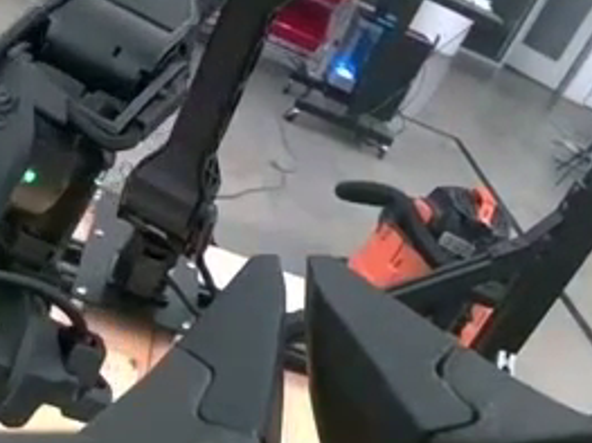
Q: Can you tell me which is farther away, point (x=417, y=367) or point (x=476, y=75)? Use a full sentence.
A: Comparing point (x=417, y=367) with point (x=476, y=75), the object at greater depth is point (x=476, y=75).
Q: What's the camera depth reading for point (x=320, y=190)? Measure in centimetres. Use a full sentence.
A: From the lens, point (x=320, y=190) is about 340 cm away.
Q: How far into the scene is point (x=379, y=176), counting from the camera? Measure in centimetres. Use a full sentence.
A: Seen from the camera, point (x=379, y=176) lies at a depth of 388 cm.
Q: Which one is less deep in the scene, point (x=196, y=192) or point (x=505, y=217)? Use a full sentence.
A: Of point (x=196, y=192) and point (x=505, y=217), the lower depth value goes to point (x=196, y=192).
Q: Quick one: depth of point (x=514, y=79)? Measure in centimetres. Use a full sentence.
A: The estimated depth of point (x=514, y=79) from the camera is 526 cm.
